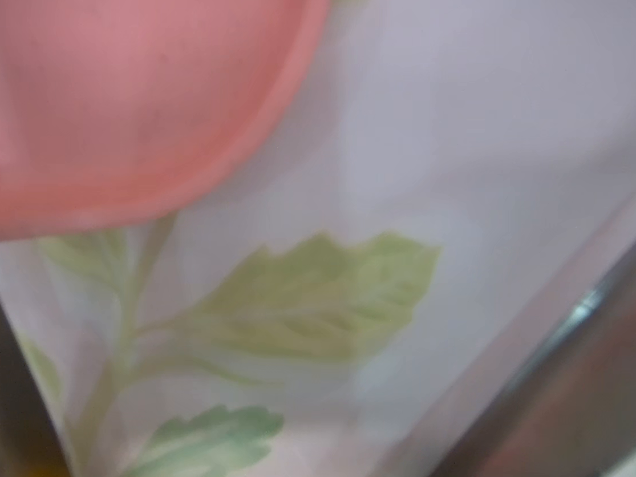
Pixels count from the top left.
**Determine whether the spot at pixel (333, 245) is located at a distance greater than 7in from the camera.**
No

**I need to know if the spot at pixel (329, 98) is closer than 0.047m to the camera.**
No

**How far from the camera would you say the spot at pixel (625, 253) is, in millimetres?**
It's roughly 81mm from the lens.

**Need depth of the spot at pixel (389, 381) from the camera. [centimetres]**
That's 8.2cm.

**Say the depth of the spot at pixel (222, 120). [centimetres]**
It's 6.2cm away.

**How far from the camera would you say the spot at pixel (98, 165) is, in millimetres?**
Close to 60mm.

